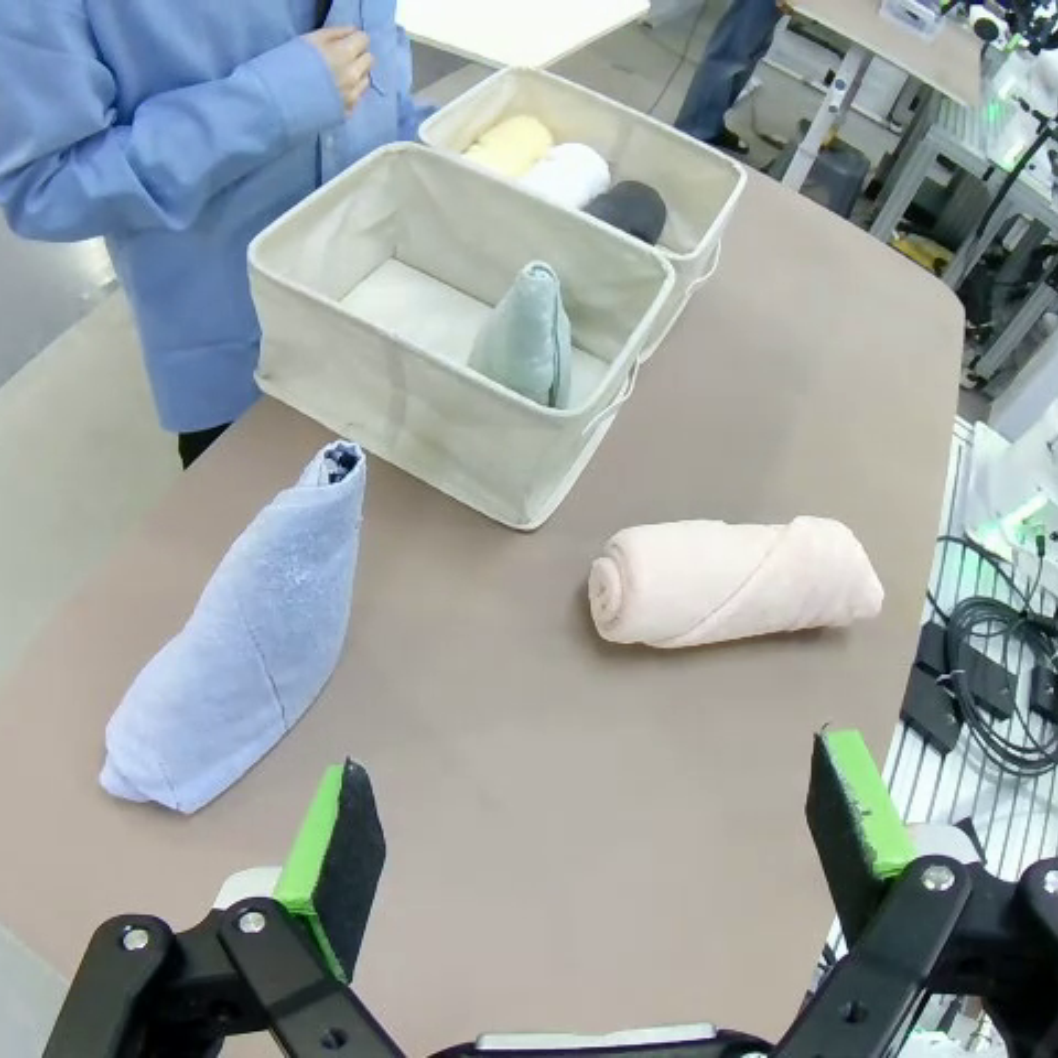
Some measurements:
gripper aperture needed for the pale pink rolled towel seen at x=732, y=583? From the image, the width of the pale pink rolled towel seen at x=732, y=583 is estimated at 3.4 in.
Tell me the distance from the viewpoint to the grey-green cone towel seen at x=525, y=338. The camera is separated from the grey-green cone towel seen at x=525, y=338 by 22.0 in.
whats closer to the camera the pale pink rolled towel seen at x=732, y=583 or the lavender-blue cone towel seen at x=247, y=642 Between the pale pink rolled towel seen at x=732, y=583 and the lavender-blue cone towel seen at x=247, y=642, the one that comes first in depth is the lavender-blue cone towel.
